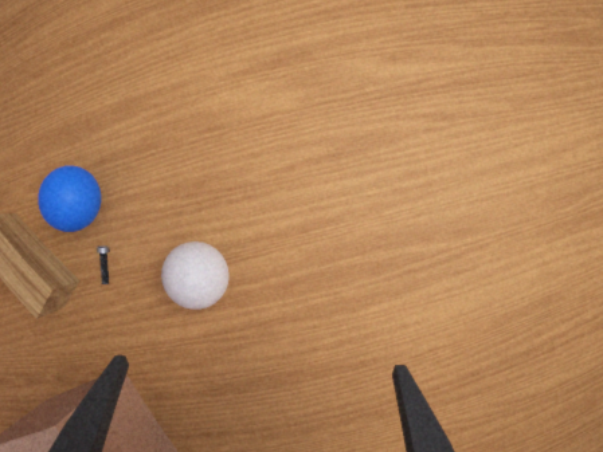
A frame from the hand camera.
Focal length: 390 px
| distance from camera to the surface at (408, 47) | 0.23 m |
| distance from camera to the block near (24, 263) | 0.21 m |
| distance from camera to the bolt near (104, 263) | 0.23 m |
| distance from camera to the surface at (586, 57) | 0.23 m |
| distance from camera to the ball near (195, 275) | 0.20 m |
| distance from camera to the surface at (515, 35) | 0.23 m |
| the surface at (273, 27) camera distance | 0.23 m |
